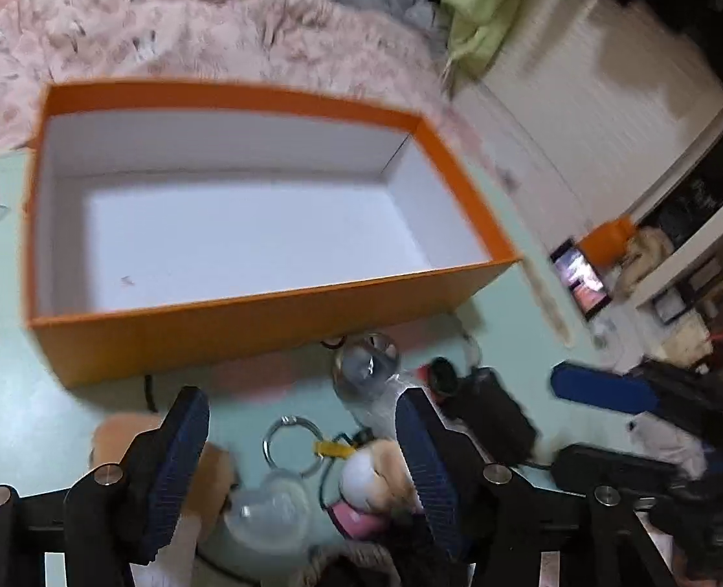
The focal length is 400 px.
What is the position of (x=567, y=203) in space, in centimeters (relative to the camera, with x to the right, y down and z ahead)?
(47.9, -20.2, 81.3)

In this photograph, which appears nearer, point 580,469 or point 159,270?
point 580,469

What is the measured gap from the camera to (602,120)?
0.697m

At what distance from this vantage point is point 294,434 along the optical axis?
180 millimetres

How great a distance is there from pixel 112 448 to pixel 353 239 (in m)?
0.193

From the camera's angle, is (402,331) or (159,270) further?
(402,331)

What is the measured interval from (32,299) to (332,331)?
0.137m

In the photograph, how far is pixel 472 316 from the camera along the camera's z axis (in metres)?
0.287

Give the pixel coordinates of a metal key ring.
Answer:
(296, 441)

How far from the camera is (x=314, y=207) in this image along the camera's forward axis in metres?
0.258

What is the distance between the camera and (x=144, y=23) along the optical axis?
42.6 centimetres

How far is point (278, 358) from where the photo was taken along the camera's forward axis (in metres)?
0.195

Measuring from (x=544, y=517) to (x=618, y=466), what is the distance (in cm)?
6.7

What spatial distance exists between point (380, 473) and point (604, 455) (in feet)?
0.301

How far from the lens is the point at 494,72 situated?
91.8 cm

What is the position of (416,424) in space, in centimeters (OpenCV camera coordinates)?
(1.6, 3.5, 10.3)

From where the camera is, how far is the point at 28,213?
10.0 cm

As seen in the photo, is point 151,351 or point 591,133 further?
point 591,133
